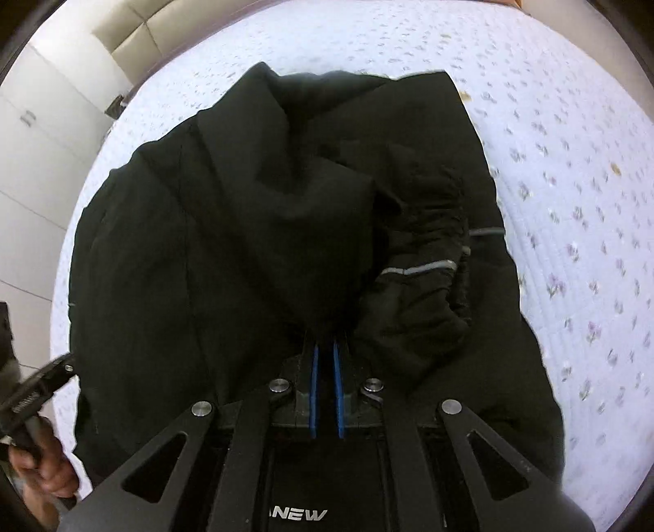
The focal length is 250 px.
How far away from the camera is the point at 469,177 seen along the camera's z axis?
0.135 meters

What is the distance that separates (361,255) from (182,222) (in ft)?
0.371

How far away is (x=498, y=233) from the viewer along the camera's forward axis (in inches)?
5.12

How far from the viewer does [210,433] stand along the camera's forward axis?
5.6cm

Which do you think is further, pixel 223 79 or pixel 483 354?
pixel 223 79

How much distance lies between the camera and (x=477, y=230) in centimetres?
13.2

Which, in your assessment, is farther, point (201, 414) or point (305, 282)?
point (305, 282)

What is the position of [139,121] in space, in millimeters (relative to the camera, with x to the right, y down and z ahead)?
(-516, -421, 451)

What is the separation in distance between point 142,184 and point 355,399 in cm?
19.3

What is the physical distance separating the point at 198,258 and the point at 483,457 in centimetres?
16.5

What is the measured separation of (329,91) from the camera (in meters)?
0.157

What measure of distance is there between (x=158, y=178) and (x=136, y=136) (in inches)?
18.84

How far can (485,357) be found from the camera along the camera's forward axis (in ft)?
0.370

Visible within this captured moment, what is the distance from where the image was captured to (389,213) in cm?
13.1

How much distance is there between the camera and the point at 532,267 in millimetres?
123

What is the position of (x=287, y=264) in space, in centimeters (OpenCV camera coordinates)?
(-1.9, -0.4, 12.5)

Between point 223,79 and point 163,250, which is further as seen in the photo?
point 223,79

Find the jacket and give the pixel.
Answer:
[245, 229]
